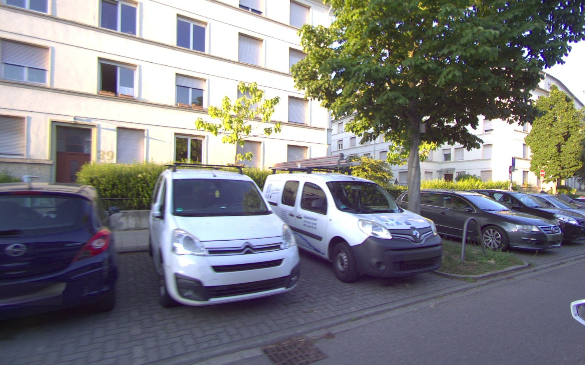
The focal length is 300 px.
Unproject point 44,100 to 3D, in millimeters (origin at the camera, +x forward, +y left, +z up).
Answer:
(12974, 10824, 3493)

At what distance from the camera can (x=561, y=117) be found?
28347mm

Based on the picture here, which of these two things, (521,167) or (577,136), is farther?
(521,167)

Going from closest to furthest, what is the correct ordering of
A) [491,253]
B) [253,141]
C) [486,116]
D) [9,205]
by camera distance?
[9,205] → [491,253] → [486,116] → [253,141]

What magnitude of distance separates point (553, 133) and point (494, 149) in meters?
6.85

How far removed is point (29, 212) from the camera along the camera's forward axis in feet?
14.9

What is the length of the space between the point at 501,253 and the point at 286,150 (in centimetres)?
1427

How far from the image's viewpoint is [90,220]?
3461mm

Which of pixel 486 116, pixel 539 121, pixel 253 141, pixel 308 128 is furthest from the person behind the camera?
pixel 539 121

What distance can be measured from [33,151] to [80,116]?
229 centimetres

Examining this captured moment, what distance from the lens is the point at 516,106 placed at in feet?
24.4

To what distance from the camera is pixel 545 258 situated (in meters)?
6.77

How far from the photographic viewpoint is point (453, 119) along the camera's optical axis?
27.0 feet

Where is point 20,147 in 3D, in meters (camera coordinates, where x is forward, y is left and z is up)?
(12.73, 11.63, 1.51)

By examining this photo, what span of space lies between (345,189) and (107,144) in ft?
41.1

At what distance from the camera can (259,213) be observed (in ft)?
14.4

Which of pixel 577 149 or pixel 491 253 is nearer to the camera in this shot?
pixel 491 253

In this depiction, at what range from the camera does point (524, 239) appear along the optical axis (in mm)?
7130

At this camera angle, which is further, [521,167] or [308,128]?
[521,167]

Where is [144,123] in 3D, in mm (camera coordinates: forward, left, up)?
(14990, 7512, 2953)

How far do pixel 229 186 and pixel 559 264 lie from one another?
7266 mm

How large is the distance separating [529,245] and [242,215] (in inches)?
266

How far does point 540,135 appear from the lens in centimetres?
2876
